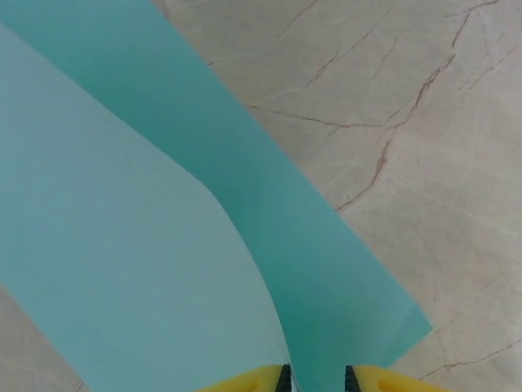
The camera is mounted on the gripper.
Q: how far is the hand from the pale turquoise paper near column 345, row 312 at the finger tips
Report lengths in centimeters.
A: 2.6 centimeters.
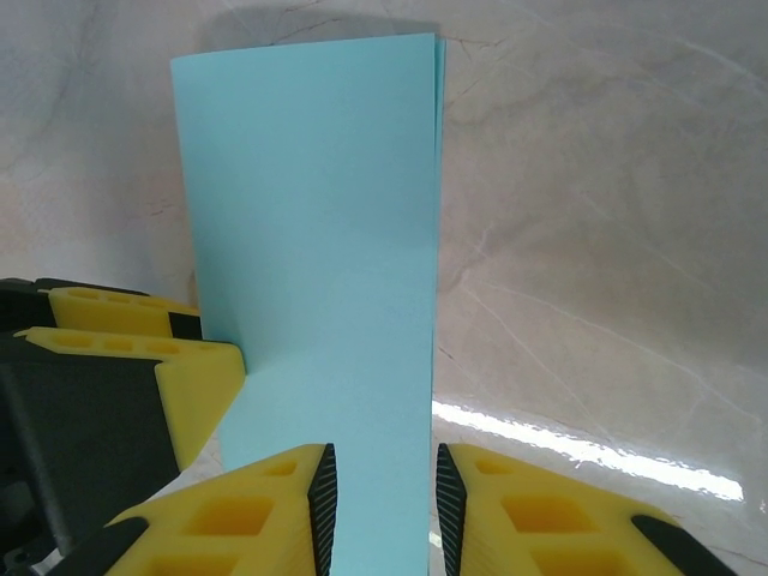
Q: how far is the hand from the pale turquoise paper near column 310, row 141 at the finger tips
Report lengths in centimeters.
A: 9.7 centimeters.
